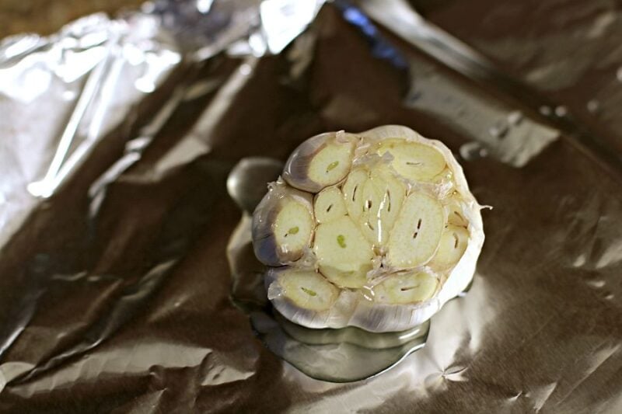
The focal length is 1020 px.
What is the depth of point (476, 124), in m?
0.277
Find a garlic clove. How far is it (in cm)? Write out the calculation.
Location: (282, 225)
Edges: (273, 265), (291, 188)
Span in pixels = √((291 − 273)² + (265 − 188)²) = 79 px
Physical span ≈ 1.8 cm
Distance = focal length × physical span / span in pixels = 1020 × 1.8 / 79 = 23.2 cm
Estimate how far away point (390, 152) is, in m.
0.233
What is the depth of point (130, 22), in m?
0.306
